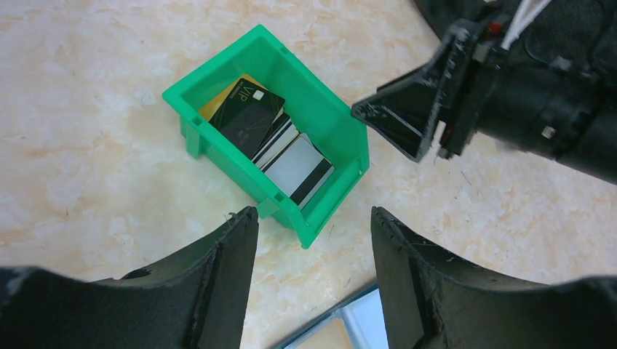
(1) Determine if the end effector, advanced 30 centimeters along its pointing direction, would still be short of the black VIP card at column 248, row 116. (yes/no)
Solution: no
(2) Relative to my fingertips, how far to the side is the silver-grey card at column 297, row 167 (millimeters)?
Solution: 17 millimeters to the left
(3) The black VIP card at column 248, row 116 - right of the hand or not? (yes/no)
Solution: no
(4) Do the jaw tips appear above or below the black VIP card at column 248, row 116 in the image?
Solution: below
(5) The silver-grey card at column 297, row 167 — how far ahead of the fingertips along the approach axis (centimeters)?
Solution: 14.3 centimeters
